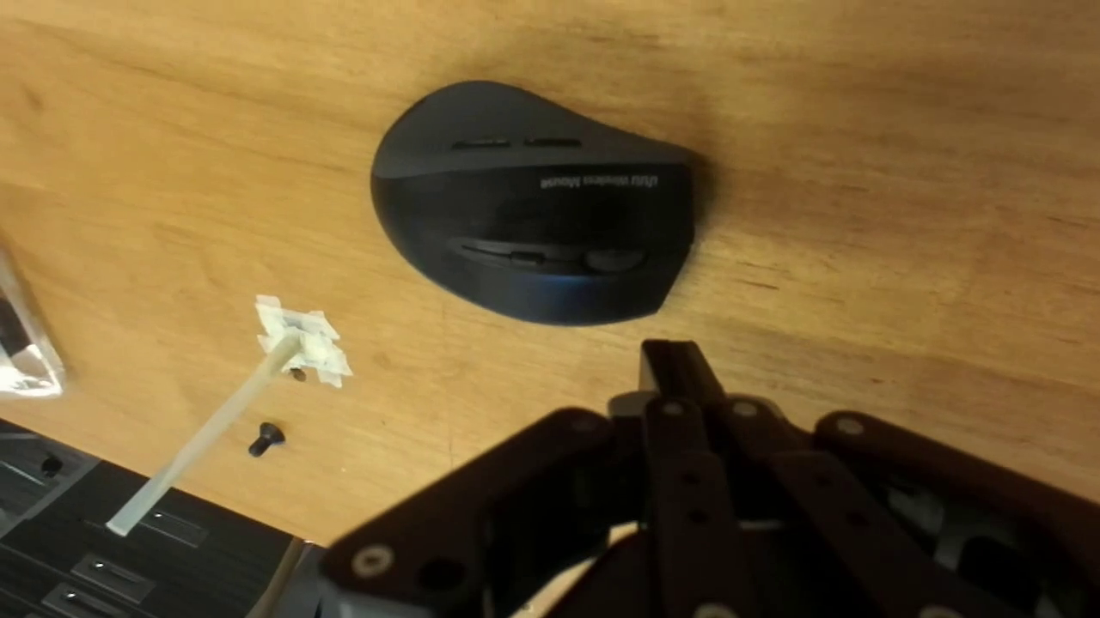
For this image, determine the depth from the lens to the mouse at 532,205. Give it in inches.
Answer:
6.5
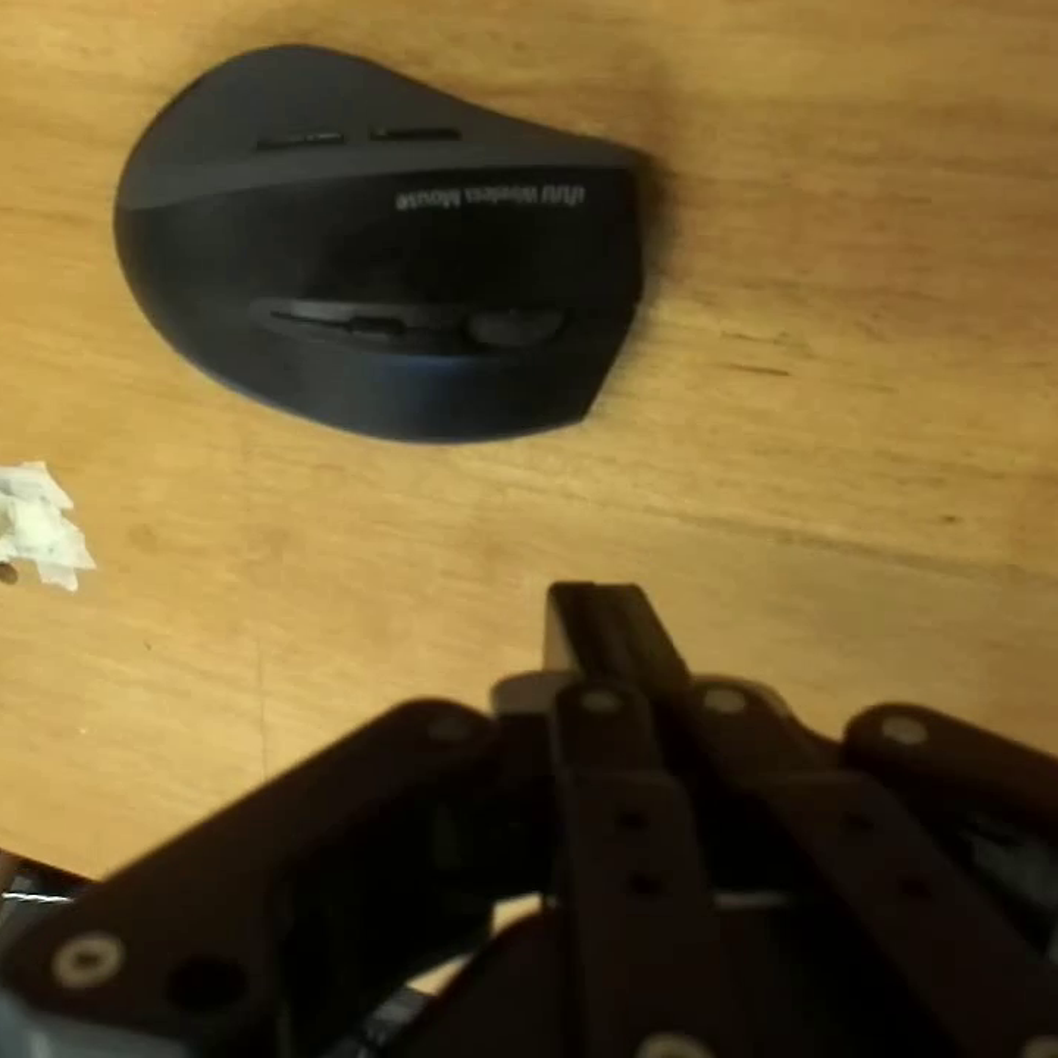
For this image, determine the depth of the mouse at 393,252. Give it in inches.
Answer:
6.8
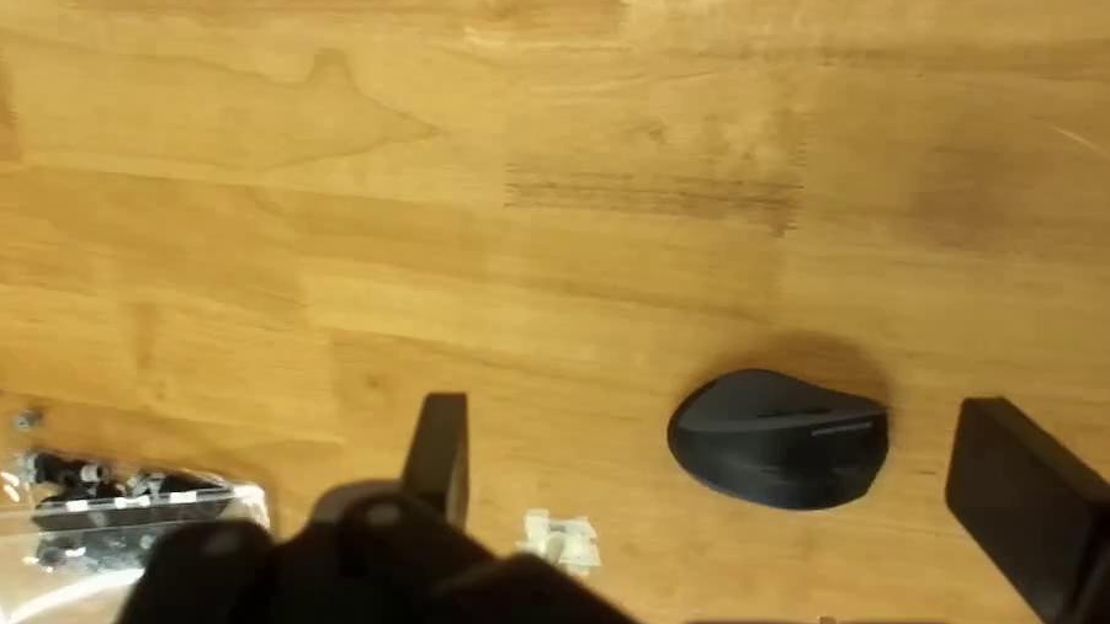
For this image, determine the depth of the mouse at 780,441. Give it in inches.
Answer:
16.6
